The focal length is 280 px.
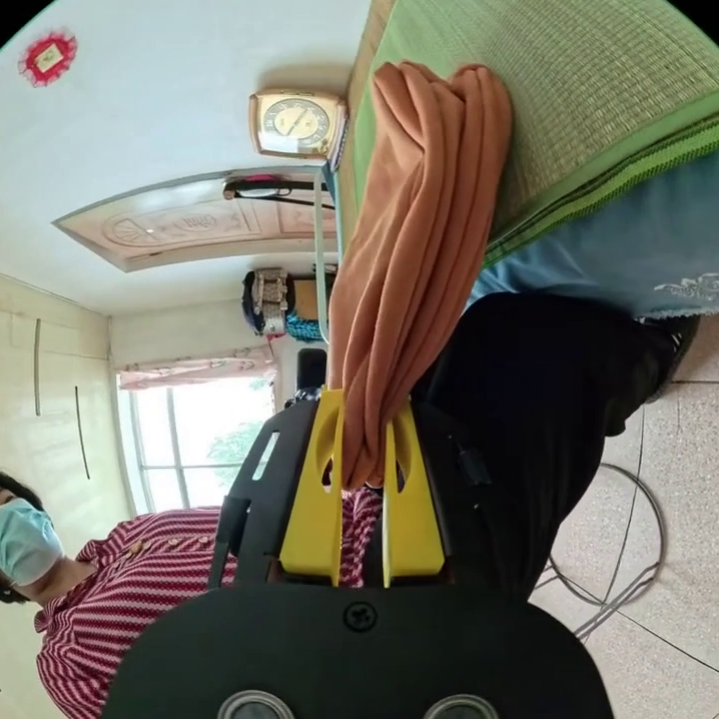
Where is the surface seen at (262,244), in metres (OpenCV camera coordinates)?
(-0.732, -0.898, 2.012)

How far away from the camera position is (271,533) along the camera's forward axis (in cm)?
5.9

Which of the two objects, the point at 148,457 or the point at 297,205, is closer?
the point at 297,205

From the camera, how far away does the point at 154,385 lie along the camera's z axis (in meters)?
2.609

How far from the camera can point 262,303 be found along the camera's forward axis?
2.198 meters

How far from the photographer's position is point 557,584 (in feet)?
1.755

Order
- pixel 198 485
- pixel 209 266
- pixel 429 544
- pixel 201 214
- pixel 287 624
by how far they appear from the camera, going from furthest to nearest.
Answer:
pixel 198 485 > pixel 209 266 > pixel 201 214 > pixel 429 544 > pixel 287 624

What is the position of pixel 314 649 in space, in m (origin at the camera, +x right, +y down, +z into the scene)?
(-0.008, 0.051, 0.032)

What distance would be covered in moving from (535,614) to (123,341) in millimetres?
3791

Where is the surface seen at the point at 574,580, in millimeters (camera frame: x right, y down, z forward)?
(635, 604, 487)

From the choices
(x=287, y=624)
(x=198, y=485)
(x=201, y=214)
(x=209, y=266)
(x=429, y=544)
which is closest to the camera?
(x=287, y=624)

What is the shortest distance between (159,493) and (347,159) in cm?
395.4

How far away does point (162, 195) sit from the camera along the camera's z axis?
3.806ft

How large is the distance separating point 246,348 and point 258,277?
94.2cm

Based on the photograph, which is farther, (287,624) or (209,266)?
(209,266)

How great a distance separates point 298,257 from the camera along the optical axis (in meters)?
2.185

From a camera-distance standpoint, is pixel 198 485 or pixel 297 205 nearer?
pixel 297 205

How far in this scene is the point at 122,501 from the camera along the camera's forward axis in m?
2.389

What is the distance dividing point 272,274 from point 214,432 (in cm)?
193.0

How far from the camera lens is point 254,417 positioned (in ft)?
9.901

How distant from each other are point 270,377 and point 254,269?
114.7cm

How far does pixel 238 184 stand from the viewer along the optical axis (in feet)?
3.909

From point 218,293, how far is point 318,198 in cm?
202.7
